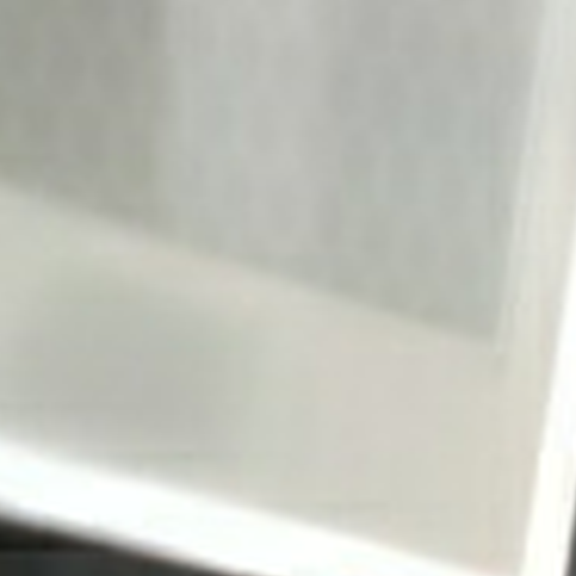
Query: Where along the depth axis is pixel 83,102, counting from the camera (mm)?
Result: 147 mm, roughly.
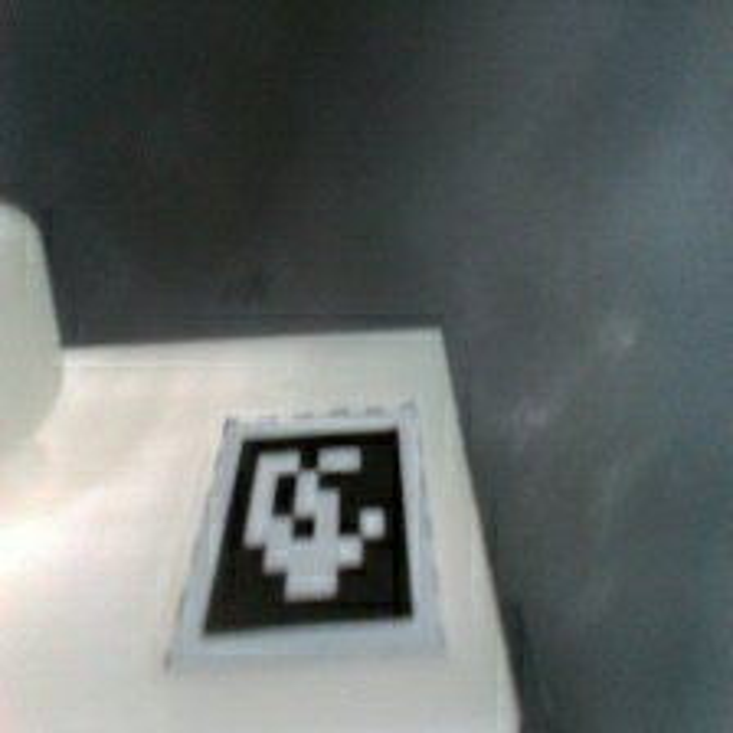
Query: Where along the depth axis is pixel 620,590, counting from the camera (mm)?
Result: 170 mm, roughly.
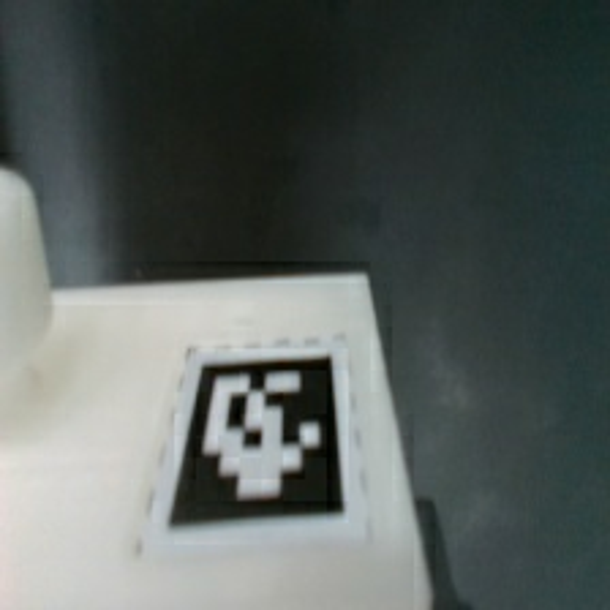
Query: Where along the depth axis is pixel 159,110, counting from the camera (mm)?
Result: 127 mm, roughly.
